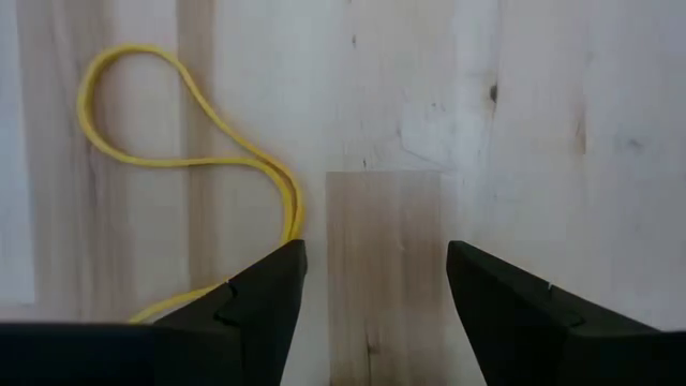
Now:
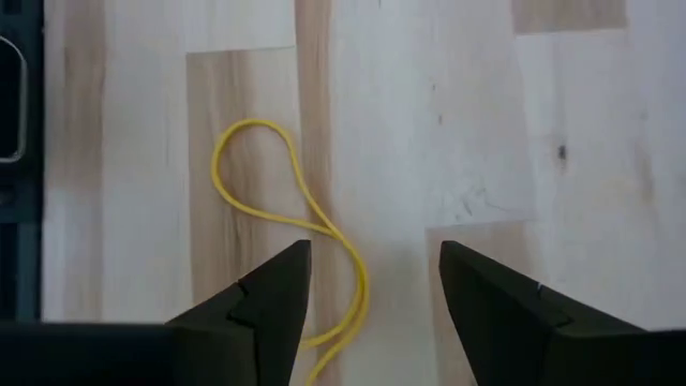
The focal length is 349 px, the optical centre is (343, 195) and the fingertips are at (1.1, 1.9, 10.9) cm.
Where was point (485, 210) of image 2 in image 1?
[398, 156]
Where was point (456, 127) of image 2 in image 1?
[372, 55]
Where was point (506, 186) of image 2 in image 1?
[426, 128]
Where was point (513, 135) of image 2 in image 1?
[440, 68]
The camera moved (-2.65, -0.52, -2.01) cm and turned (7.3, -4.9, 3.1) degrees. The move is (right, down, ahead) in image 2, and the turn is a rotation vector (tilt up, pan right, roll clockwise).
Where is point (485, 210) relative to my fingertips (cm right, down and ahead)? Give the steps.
In image 1: (398, 156)
Lens distortion: small
Corrected for the turn = (398, 156) rotated by (-7.3, 4.9, -3.1) degrees = (428, 197)
Disparity in x = 428 - 485 = -57 px
Pixels from centre = 428 - 343 = 85 px
Depth = (focal length * move right - pixels from centre * move ahead) / disparity = (349 * (-2.65) - 85 * (-2.01)) / (-57) = (-924.85 - (-170.85)) / (-57) = -754 / (-57) = 13.2 cm
Right of the camera = (x - centre x) * depth / focal length = (485 - 343) * 13.2 / 349 = 5.4 cm
Down from the camera = (y - centre y) * depth / focal length = (210 - 195) * 13.2 / 349 = 0.6 cm
From the fingertips = (right, down, depth) - fingertips = (5.4, 0.6, 13.2) - (1.1, 1.9, 10.9) = (4.3, -1.3, 2.3) cm
If I closed now, would that point be between the fingertips? no
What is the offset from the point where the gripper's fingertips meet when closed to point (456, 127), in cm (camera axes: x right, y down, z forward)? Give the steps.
In image 1: (372, 55)
Lens distortion: small
Corrected for the turn = (372, 55) rotated by (-7.3, 4.9, -3.1) degrees = (394, 101)
Disparity in x = 394 - 456 = -62 px
Pixels from centre = 394 - 343 = 51 px
Depth = (focal length * move right - pixels from centre * move ahead) / disparity = (349 * (-2.65) - 51 * (-2.01)) / (-62) = (-924.85 - (-102.51)) / (-62) = -822.34 / (-62) = 13.3 cm
Right of the camera = (x - centre x) * depth / focal length = (456 - 343) * 13.3 / 349 = 4.3 cm
Down from the camera = (y - centre y) * depth / focal length = (127 - 195) * 13.3 / 349 = -2.6 cm
From the fingertips = (right, down, depth) - fingertips = (4.3, -2.6, 13.3) - (1.1, 1.9, 10.9) = (3.2, -4.5, 2.4) cm
If I closed now, would that point be between the fingertips? no
